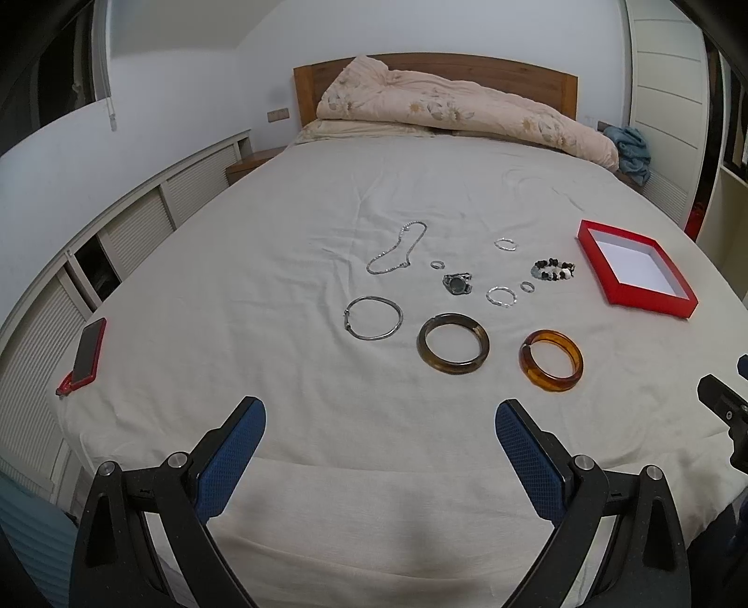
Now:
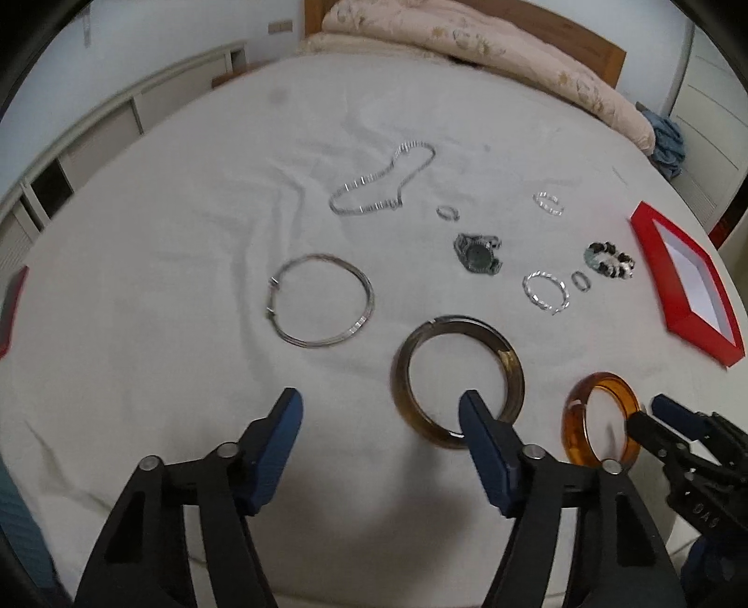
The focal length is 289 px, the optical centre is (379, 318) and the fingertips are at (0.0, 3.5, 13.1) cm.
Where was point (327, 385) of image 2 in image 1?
[386, 354]
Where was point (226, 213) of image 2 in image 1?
[303, 279]
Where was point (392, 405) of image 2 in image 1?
[420, 358]
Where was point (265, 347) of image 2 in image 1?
[349, 343]
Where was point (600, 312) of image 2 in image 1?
[541, 301]
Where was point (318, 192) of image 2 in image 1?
[358, 263]
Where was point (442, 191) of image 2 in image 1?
[434, 253]
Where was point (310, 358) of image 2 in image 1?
[375, 345]
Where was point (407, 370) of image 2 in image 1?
[425, 341]
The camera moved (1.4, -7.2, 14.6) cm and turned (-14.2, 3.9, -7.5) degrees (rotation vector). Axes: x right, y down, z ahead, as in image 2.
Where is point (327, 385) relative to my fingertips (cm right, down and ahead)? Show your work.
In image 1: (386, 354)
Lens distortion: small
With the camera's turn undone = (386, 354) rotated by (14.2, -3.9, 7.5) degrees = (366, 281)
Disparity in y = 281 − 385 = -104 px
Pixels from centre = 281 − 318 = -37 px
Depth = (focal length × move down − pixels from centre × move ahead) / disparity = (289 × (-7.2) − (-37) × 14.6) / (-104) = (-2080.8 − (-540.2)) / (-104) = -1540.6 / (-104) = 14.8 cm
Right of the camera = (x − centre x) × depth / focal length = (327 − 379) × 14.8 / 289 = -2.7 cm
Down from the camera = (y − centre y) × depth / focal length = (385 − 318) × 14.8 / 289 = 3.4 cm
Offset = (right, down, depth) − fingertips = (-2.7, 3.4, 14.8) − (0.0, 3.5, 13.1) = (-2.7, -0.1, 1.7) cm
Between the fingers? no
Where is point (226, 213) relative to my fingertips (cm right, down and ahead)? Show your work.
In image 1: (303, 279)
Lens distortion: too large to triangulate
Depth ≈ 21.7 cm
Right of the camera ≈ -13.5 cm
Down from the camera ≈ -9.3 cm
Offset = (right, down, depth) − fingertips = (-13.5, -9.3, 21.7) − (0.0, 3.5, 13.1) = (-13.5, -12.8, 8.6) cm
Between the fingers? no
